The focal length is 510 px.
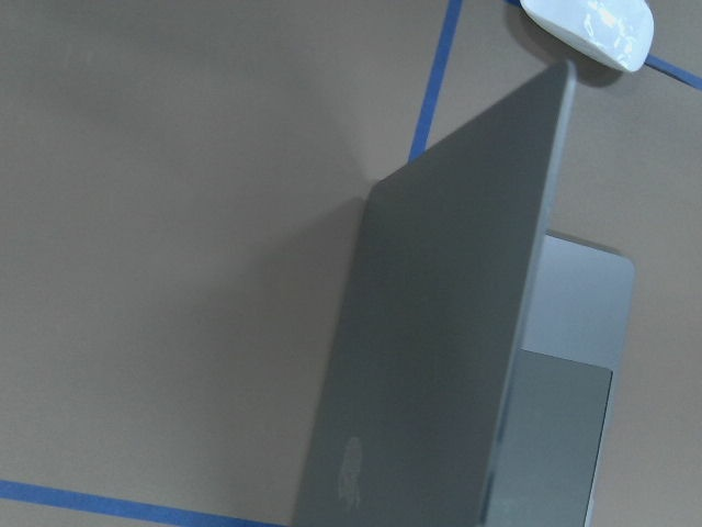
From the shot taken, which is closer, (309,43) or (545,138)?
(545,138)

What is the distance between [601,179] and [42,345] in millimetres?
396

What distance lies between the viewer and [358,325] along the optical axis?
0.291 m

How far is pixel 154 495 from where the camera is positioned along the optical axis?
0.995 ft

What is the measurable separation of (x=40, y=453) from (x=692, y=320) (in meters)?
0.467

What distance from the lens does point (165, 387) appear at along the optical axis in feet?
1.005

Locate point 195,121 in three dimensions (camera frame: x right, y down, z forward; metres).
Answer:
(-0.096, -0.089, 0.315)

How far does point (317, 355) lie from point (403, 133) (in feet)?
0.526

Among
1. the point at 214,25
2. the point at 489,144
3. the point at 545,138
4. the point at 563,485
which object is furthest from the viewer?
the point at 563,485

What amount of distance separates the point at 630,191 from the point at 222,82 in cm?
31.0

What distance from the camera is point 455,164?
217 millimetres

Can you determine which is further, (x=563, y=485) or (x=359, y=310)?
(x=563, y=485)

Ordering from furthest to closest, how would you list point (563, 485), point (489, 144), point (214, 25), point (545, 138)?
1. point (563, 485)
2. point (214, 25)
3. point (489, 144)
4. point (545, 138)

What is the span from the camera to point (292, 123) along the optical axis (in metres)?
0.331

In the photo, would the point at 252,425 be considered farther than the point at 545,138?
Yes

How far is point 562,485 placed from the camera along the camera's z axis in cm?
36.0

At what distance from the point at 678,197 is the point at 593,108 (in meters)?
0.101

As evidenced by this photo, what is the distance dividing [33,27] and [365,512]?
32.0 centimetres

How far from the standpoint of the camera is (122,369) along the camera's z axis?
301 millimetres

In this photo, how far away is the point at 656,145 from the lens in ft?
1.311

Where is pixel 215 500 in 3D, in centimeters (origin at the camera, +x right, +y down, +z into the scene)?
(-8.3, 14.3, 31.1)

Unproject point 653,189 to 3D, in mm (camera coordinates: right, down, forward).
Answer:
(236, -60, 397)

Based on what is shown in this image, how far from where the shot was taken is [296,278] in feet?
1.075
